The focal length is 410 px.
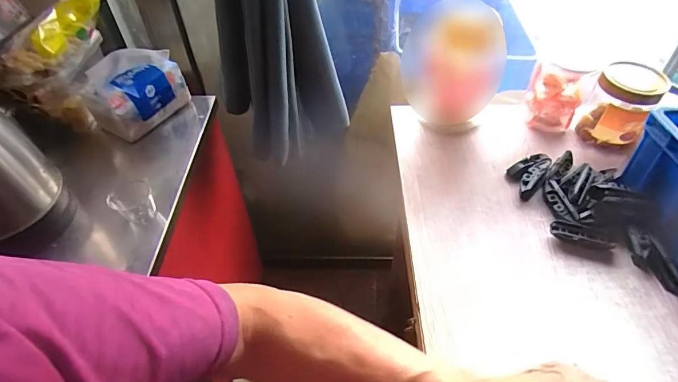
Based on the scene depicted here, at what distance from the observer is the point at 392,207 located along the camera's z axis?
120.6 centimetres

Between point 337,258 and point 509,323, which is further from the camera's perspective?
point 337,258

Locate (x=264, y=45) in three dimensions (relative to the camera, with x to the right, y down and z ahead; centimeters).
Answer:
(-13.7, -27.1, 76.4)

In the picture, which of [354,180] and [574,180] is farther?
[354,180]

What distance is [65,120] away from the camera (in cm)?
73.9

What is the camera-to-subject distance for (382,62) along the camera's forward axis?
95.6 cm

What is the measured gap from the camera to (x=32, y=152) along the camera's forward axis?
571mm

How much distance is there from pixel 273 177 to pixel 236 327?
2.945ft

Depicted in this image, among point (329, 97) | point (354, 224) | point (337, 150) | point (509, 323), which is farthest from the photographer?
point (354, 224)

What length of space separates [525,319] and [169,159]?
57.7cm

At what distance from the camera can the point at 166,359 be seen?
0.28 meters

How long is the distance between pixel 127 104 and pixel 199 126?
129mm

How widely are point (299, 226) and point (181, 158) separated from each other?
2.085 ft

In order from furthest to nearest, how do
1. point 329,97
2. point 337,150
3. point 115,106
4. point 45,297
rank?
point 337,150, point 329,97, point 115,106, point 45,297

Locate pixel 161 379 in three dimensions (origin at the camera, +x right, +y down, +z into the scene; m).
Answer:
(-0.117, 0.126, 0.282)

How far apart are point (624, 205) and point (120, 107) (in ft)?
2.49

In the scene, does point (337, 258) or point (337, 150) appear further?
point (337, 258)

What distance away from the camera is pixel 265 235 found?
4.365 feet

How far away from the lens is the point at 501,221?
0.50m

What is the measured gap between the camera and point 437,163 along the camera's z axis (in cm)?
59.1

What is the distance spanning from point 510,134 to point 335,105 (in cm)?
46.4

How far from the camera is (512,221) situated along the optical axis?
50.2cm

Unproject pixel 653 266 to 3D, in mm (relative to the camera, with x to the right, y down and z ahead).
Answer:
(362, 86, 447)
